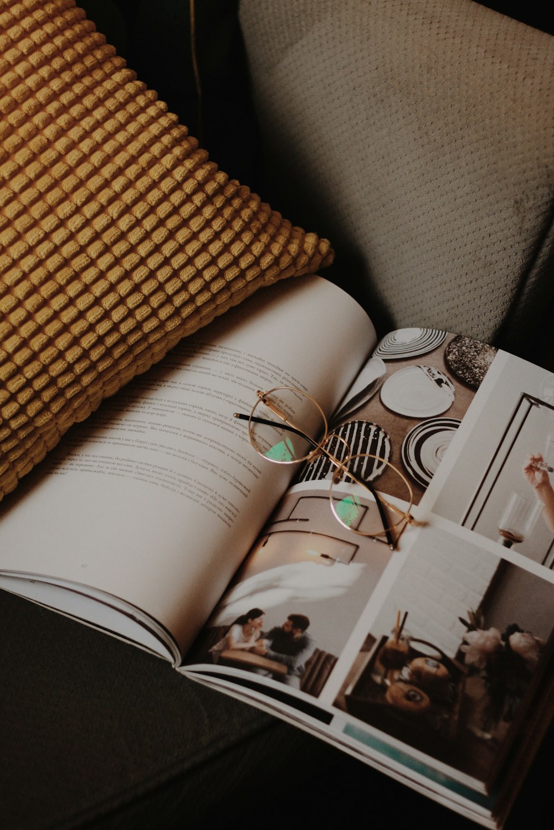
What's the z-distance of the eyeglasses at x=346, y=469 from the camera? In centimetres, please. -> About 45.1 centimetres.
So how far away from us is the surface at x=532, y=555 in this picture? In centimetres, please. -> About 41.6 centimetres.
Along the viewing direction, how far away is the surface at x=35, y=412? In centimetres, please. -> About 43.1 centimetres.
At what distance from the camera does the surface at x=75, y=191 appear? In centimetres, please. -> About 42.9 centimetres.
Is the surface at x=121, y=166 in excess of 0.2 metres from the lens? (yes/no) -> Yes.
